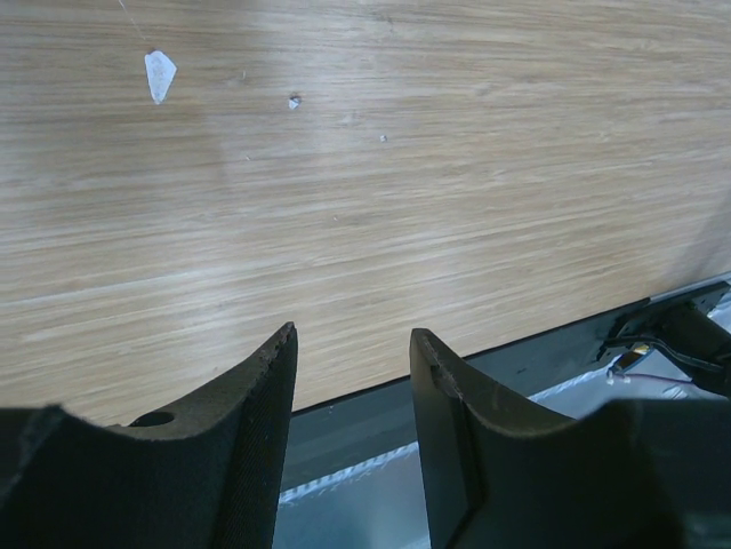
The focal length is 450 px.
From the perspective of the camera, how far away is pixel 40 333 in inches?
7.23

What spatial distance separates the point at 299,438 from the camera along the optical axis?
0.329 meters

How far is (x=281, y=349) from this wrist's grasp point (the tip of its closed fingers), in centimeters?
3.7

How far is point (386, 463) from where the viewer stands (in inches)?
16.92

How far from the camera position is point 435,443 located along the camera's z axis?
96 mm

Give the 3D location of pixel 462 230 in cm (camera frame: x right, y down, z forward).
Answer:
(5.6, -2.7, 26.2)

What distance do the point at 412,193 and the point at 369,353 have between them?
0.123 metres

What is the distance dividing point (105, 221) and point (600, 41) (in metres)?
0.236

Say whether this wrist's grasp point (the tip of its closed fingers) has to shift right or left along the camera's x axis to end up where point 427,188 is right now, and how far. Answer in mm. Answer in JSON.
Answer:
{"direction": "right", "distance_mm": 34}

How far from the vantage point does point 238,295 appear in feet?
0.715

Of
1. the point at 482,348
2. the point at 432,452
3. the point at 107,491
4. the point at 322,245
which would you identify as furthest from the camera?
the point at 482,348

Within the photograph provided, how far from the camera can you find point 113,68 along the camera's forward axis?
0.137 m

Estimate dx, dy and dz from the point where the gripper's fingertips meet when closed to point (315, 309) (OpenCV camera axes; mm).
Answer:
(-25, 0, 101)

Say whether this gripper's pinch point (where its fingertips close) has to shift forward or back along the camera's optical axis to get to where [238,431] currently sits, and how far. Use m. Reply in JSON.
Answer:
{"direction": "back", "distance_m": 0.078}

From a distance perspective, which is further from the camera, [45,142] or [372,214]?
[372,214]

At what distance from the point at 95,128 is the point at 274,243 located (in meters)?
0.084

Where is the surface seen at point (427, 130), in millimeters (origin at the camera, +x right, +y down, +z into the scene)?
(28, -67, 205)

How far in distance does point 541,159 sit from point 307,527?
40.1 centimetres

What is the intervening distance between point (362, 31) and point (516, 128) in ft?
0.338

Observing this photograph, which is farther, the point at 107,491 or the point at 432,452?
the point at 432,452

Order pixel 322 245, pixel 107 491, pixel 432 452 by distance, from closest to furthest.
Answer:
pixel 107 491, pixel 432 452, pixel 322 245

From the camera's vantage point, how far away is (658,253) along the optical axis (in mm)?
407

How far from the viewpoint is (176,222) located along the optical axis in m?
0.179

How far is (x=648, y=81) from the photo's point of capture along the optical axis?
24.9cm

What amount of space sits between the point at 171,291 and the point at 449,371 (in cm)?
14.5

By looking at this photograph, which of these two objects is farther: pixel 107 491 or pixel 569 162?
pixel 569 162

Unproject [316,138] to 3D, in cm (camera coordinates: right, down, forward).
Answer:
(-2.0, -5.6, 18.3)
